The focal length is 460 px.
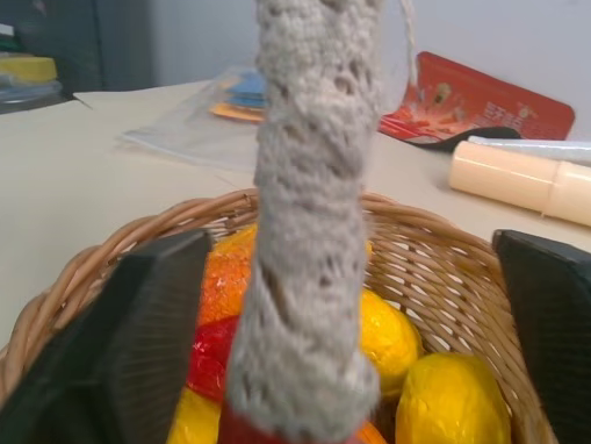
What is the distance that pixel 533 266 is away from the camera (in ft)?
0.268

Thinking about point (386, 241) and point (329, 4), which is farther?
point (386, 241)

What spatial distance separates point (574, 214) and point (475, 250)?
0.279 metres

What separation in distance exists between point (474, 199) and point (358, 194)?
0.448m

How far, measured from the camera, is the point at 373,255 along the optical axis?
9.95 inches

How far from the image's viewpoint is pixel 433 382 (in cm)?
19.4

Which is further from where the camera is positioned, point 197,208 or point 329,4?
point 197,208

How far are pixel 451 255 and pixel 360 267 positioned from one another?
0.553 feet

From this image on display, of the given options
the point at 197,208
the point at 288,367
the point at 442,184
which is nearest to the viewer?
the point at 288,367

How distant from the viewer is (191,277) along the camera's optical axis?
90mm

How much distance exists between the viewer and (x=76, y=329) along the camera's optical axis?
6.4 cm

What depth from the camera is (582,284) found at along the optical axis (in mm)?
67

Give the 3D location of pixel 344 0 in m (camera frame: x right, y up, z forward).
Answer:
(0.007, 0.032, 0.066)

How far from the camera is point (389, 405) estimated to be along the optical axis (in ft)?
0.716

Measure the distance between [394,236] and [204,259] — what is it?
0.525 ft

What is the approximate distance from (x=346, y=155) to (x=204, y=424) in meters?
0.138

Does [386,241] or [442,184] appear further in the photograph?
[442,184]

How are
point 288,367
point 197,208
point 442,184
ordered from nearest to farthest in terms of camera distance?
point 288,367 < point 197,208 < point 442,184

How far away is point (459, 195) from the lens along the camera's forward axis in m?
0.484

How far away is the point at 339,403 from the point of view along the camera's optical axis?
0.208 ft

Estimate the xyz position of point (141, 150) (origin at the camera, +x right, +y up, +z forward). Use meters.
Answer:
(-0.180, 0.084, 0.546)

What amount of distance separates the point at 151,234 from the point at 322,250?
0.518 ft

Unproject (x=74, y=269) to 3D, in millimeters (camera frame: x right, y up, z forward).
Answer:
(-82, -17, 174)
